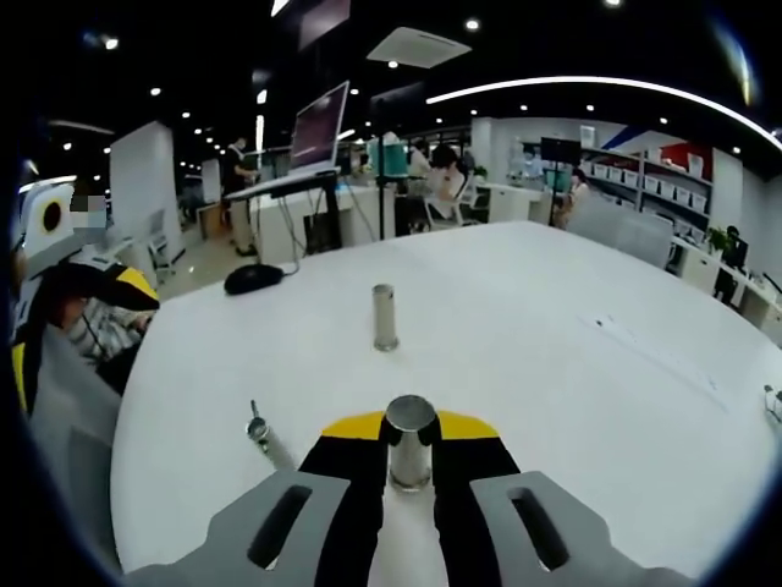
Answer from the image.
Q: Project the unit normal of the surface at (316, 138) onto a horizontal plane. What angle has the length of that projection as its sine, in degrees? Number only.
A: 78
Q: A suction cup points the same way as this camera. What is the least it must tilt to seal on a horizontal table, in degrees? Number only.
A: 63
